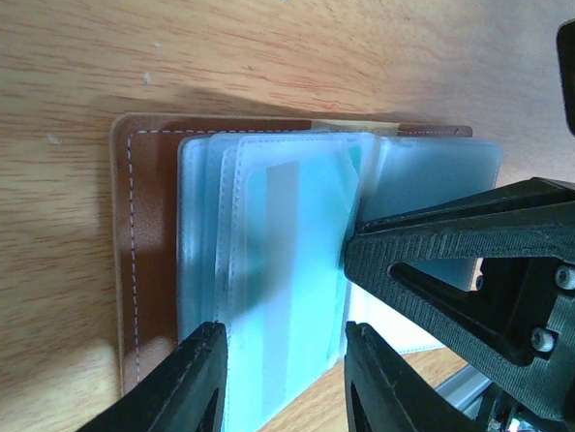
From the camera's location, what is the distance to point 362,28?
121mm

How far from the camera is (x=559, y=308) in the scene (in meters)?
0.110

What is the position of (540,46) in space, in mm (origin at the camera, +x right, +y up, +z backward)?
(145, 97, -214)

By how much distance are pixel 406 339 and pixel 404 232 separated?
0.203ft

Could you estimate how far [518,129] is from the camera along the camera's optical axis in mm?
229

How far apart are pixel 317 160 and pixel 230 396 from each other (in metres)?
0.070

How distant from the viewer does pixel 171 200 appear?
9.6 cm

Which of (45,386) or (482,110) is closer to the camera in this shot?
(45,386)

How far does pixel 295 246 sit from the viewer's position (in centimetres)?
11.0

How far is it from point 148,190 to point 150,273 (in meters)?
0.022

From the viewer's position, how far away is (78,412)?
0.318 feet

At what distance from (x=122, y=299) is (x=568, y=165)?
0.367 metres

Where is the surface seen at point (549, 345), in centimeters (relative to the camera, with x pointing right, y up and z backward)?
(7.8, -3.8, -11.3)

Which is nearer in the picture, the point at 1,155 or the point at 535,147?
the point at 1,155

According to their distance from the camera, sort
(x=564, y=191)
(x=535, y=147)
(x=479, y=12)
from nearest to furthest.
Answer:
(x=564, y=191) → (x=479, y=12) → (x=535, y=147)

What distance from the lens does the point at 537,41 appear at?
209 mm

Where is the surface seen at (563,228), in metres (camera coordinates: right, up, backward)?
(0.076, -0.003, -0.104)

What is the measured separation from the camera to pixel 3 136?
7.0 cm

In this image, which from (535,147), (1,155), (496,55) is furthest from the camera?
(535,147)

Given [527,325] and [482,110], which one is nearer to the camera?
[527,325]

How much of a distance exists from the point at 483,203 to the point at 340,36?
0.076m

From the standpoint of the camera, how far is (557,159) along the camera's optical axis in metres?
0.297
